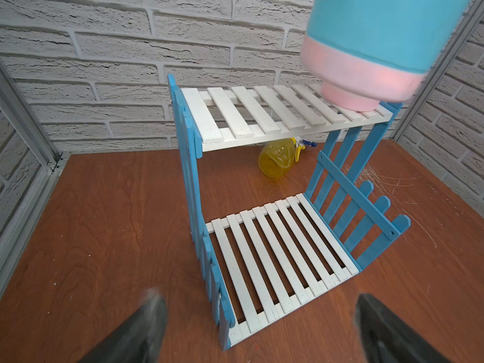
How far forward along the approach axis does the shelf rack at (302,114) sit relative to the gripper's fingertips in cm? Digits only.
19.4
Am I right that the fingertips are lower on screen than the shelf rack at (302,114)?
yes
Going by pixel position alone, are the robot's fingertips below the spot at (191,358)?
no
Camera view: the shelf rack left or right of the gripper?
right
